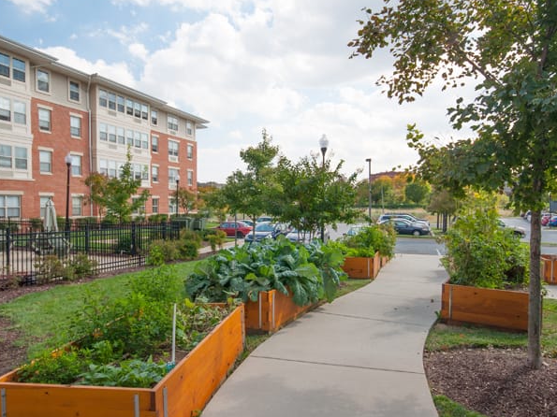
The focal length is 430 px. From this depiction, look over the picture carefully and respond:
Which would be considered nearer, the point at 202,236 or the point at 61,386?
the point at 61,386

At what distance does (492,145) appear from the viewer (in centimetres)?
392

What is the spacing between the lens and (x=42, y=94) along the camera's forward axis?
27002 millimetres

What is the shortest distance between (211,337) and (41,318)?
14.3 ft

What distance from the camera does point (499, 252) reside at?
7.42 meters

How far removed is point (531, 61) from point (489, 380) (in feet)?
10.5

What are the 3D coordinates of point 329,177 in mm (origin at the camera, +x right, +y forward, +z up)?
(1185, 10261, 740)

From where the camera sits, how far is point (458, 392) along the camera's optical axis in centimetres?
423

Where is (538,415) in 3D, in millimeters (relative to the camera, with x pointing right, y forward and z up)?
(2201, 3717, -1757)

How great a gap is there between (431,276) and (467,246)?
4.67 meters

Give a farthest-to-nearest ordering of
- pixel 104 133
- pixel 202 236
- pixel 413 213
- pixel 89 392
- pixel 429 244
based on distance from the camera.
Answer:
pixel 413 213 → pixel 104 133 → pixel 429 244 → pixel 202 236 → pixel 89 392

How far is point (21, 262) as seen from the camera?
13731mm

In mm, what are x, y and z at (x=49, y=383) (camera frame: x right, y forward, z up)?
(-1665, 3085, -1273)

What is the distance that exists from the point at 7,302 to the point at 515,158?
345 inches

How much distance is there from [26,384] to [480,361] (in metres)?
4.54

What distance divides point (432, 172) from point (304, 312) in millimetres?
3711

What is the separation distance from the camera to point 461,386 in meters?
4.36

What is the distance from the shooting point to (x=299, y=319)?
7.01 meters

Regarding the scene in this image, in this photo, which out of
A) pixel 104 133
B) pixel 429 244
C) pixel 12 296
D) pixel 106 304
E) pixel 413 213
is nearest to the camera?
pixel 106 304

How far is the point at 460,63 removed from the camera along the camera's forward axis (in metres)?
5.03

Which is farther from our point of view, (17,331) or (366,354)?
(17,331)

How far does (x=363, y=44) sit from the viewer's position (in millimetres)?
5136

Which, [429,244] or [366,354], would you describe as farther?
[429,244]
